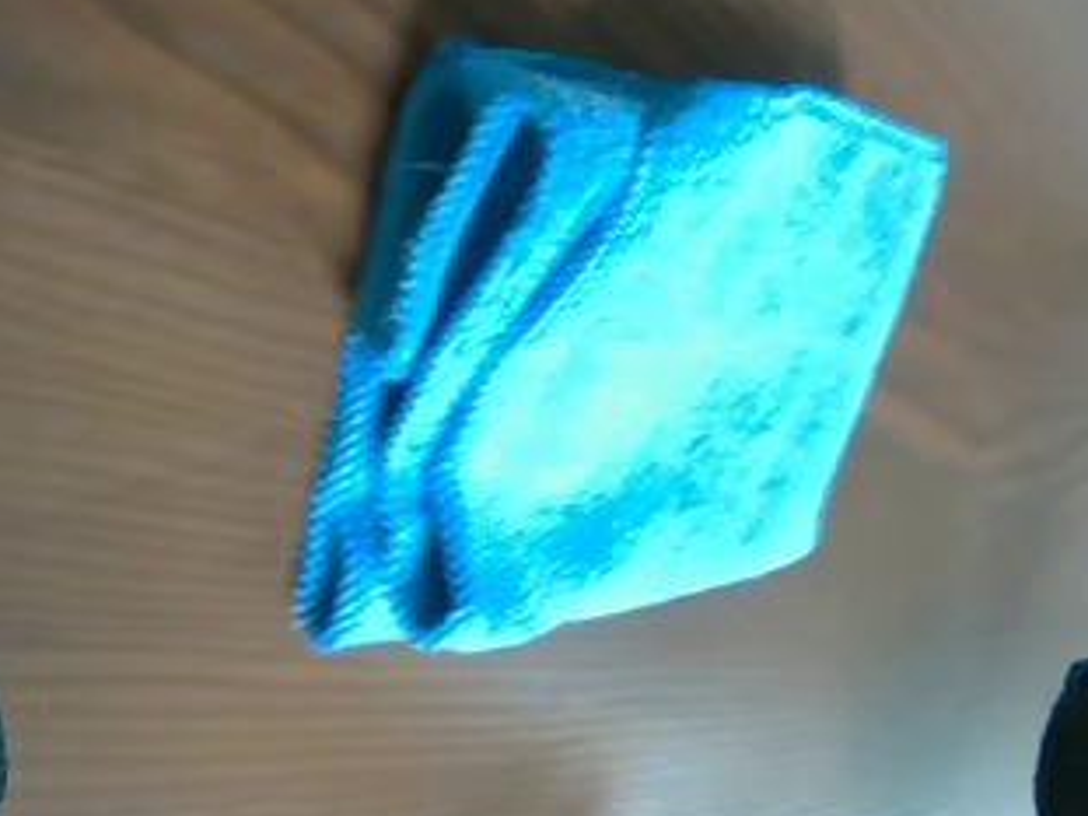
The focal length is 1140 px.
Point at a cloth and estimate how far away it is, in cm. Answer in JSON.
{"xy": [645, 239], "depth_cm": 19.6}
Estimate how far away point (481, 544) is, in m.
0.207
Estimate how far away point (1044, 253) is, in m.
0.459
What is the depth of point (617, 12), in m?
0.243
